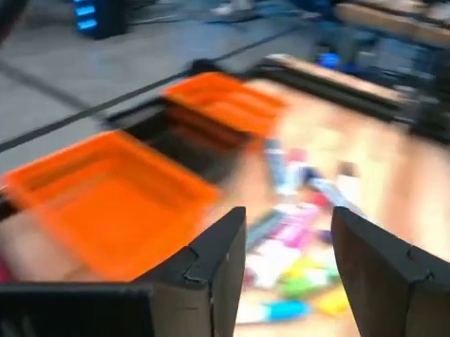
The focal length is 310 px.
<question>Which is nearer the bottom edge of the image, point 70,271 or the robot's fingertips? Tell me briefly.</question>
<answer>Point 70,271 is closer to the bottom edge than the robot's fingertips.</answer>
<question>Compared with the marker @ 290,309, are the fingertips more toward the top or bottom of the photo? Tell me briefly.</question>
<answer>The fingertips are closer to the top edge than the marker @ 290,309.</answer>
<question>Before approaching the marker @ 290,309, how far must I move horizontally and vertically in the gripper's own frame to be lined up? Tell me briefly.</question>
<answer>The gripper should go 12 millimeters right and 141 millimeters down.</answer>
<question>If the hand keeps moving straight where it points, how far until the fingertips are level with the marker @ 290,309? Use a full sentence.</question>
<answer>Depth-wise, along the approach, the marker @ 290,309 lies in front of the fingers by 102 millimeters.</answer>
